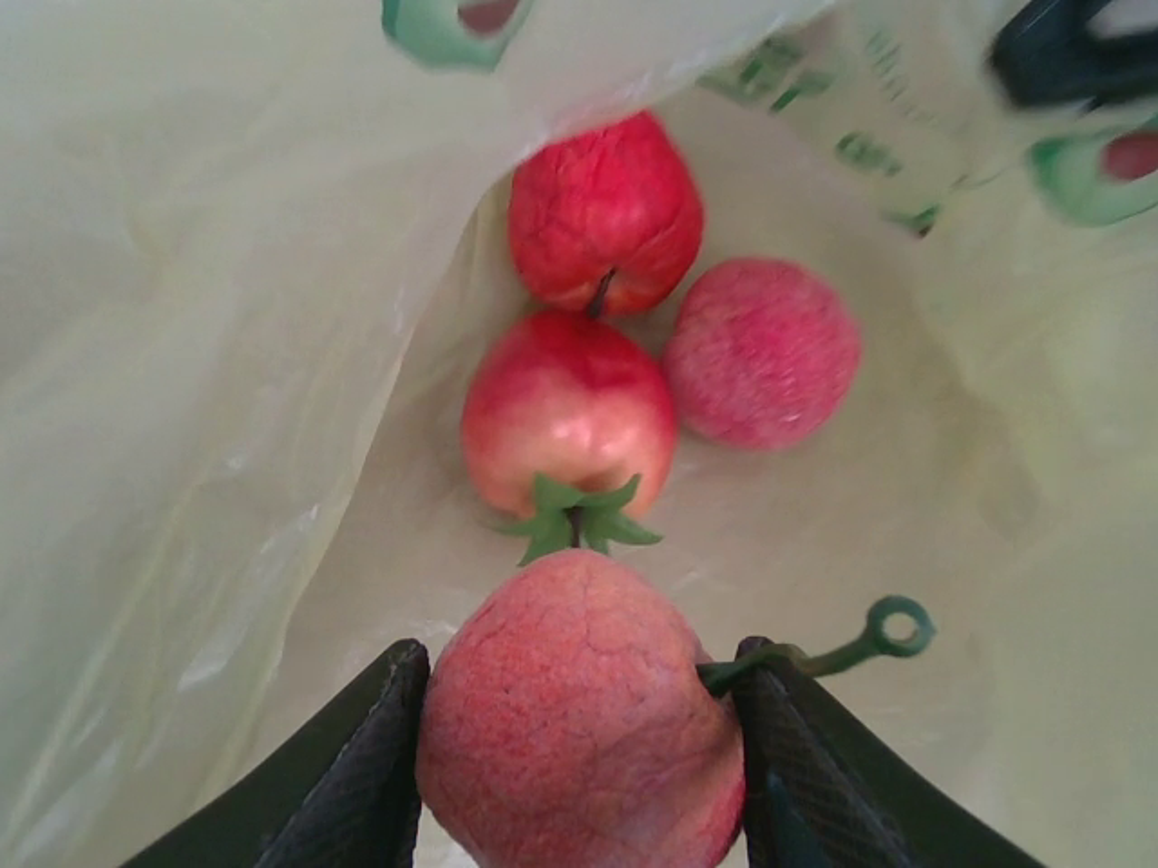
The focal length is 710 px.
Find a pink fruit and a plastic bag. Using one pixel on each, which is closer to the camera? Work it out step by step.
Pink fruit: pixel (762, 353), depth ≈ 19.3 cm
Plastic bag: pixel (243, 217), depth ≈ 22.3 cm
Depths: 19.3 < 22.3
Closer to the camera: pink fruit
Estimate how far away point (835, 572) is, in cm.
23.2
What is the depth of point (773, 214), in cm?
27.5
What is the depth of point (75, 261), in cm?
21.3
